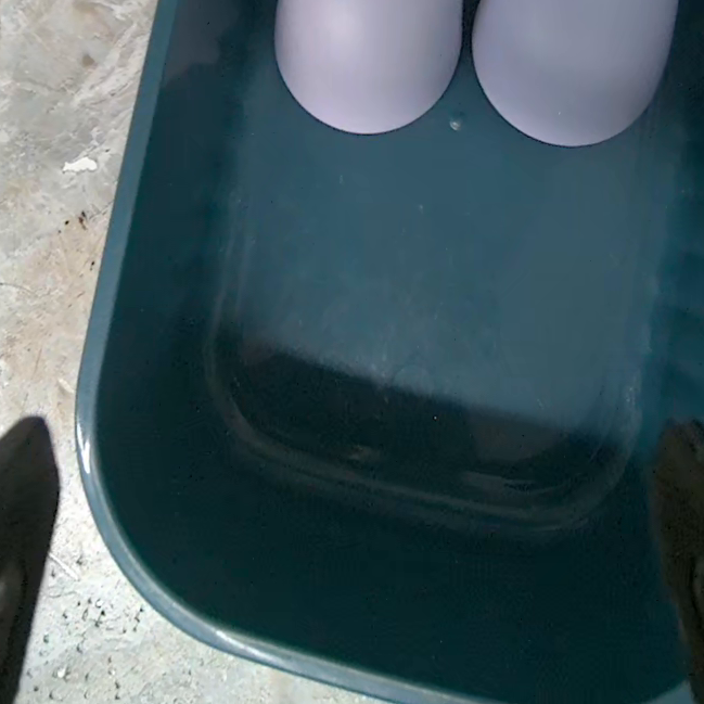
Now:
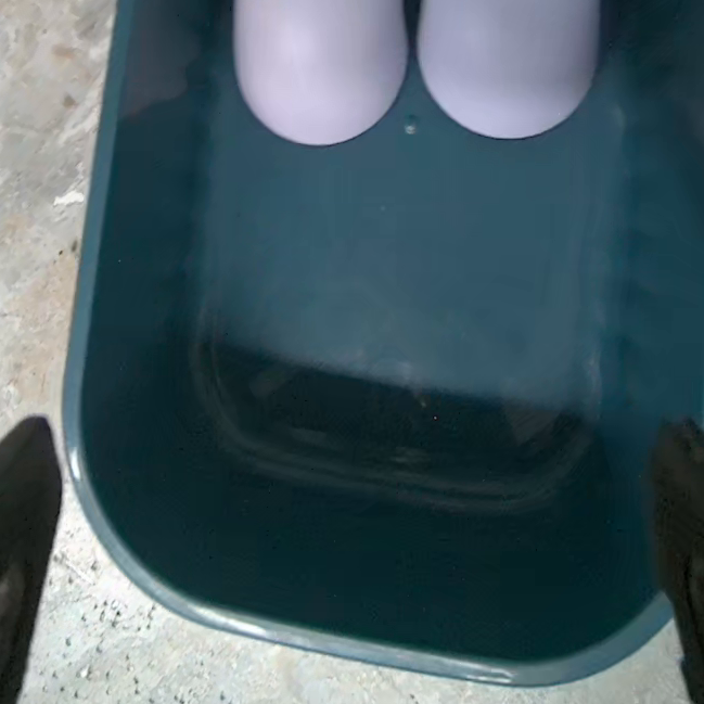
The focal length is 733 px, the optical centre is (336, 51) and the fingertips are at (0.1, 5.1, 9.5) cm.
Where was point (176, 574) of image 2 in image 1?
[178, 582]
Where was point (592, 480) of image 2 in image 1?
[626, 514]
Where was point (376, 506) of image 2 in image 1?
[393, 524]
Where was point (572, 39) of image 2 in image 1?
[644, 45]
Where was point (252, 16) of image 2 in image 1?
out of view
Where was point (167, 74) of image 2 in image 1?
[205, 41]
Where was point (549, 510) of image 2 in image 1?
[577, 542]
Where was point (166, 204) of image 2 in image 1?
[193, 181]
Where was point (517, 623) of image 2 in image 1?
[538, 665]
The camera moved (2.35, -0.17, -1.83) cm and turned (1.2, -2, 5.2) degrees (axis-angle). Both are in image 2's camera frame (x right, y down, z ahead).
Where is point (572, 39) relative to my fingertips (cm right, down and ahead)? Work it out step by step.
Match in image 1: (644, 45)
Lens distortion: small
Without the rotation = (644, 45) rotated by (-1.2, 2, -5.2) degrees = (673, 31)
Disparity in x = 673 - 572 = 101 px
Pixels from centre = 673 - 336 = 337 px
Depth = (focal length * move right - pixels from centre * move ahead) / disparity = (733 * 2.35 - 337 * (-1.83)) / 101 = (1722.55 - (-616.71)) / 101 = 2339.26 / 101 = 23.2 cm
Right of the camera = (x - centre x) * depth / focal length = (572 - 336) * 23.2 / 733 = 7.5 cm
Down from the camera = (y - centre y) * depth / focal length = (39 - 51) * 23.2 / 733 = -0.4 cm
Offset = (right, down, depth) - fingertips = (7.5, -0.4, 23.2) - (0.1, 5.1, 9.5) = (7.4, -5.5, 13.7) cm
Is that point where the fingertips would close? no
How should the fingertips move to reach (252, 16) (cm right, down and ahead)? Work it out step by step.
Match in image 1: out of view, so can't triangulate
Depth by eye: about 23.3 cm
Right of the camera = (x - centre x) * depth / focal length = (252 - 336) * 23.3 / 733 = -2.7 cm
Down from the camera = (y - centre y) * depth / focal length = (16 - 51) * 23.3 / 733 = -1.1 cm
Offset = (right, down, depth) - fingertips = (-2.7, -1.1, 23.3) - (0.1, 5.1, 9.5) = (-2.8, -6.2, 13.8) cm
Is that point where the fingertips would close? no
